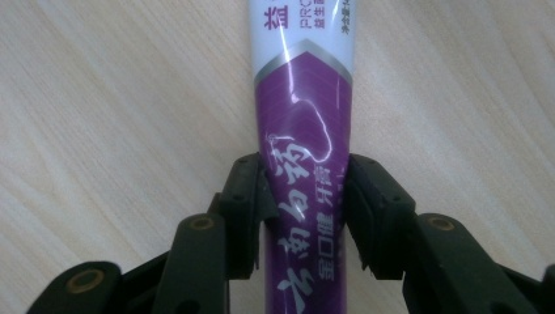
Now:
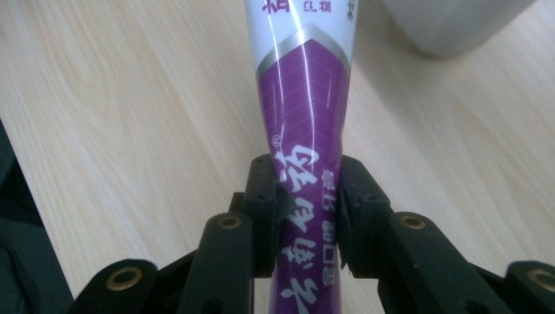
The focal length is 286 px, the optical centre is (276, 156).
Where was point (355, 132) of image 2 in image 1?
hidden
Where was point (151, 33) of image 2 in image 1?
out of view
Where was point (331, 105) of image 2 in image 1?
moved
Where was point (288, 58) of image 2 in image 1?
moved
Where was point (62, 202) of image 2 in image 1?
out of view
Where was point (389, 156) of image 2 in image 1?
[371, 49]
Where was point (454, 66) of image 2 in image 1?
out of view
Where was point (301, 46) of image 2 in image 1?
moved
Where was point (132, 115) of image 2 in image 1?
out of view
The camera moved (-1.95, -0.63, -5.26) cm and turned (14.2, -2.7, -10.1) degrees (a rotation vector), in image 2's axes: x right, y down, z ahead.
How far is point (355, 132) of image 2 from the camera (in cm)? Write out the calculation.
In image 1: hidden, so can't triangulate
Depth ≈ 17.5 cm
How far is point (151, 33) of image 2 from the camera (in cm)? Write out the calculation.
In image 1: out of view, so can't triangulate
Depth ≈ 19.4 cm
